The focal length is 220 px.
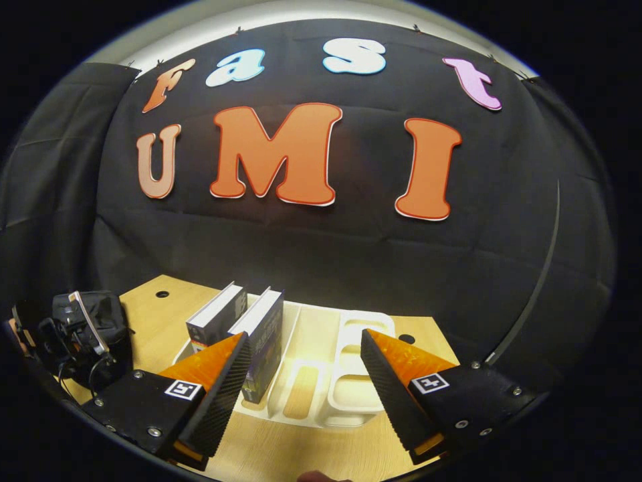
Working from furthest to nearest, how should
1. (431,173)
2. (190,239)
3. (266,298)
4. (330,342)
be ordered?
1. (190,239)
2. (431,173)
3. (330,342)
4. (266,298)

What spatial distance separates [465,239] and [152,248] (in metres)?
1.144

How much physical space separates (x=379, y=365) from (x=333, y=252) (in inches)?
19.64

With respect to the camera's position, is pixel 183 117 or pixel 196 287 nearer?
pixel 183 117

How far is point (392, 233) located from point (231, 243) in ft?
1.588

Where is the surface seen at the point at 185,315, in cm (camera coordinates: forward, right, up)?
(53.5, -41.5, -26.3)

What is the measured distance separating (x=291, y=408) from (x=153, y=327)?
1.529 ft

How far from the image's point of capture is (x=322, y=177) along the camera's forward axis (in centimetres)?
52.5

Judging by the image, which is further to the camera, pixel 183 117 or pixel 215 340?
pixel 183 117

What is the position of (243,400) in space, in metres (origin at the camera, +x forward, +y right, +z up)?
(0.279, -0.137, -0.343)

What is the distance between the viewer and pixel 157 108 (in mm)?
485

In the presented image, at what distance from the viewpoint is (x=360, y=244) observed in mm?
582

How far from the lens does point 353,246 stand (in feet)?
1.924

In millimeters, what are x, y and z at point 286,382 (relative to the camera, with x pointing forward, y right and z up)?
(353, -63, -333)

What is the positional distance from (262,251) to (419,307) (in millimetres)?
555

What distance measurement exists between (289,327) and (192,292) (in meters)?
0.498

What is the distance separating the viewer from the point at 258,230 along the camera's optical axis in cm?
60.8

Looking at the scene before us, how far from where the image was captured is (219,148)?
53.1 cm

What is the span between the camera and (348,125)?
1.543 ft

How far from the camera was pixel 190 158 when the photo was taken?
1.803 feet

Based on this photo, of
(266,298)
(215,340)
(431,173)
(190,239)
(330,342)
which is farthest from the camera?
(190,239)

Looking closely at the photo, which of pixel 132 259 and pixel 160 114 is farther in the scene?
pixel 132 259

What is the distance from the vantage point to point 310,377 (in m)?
0.375
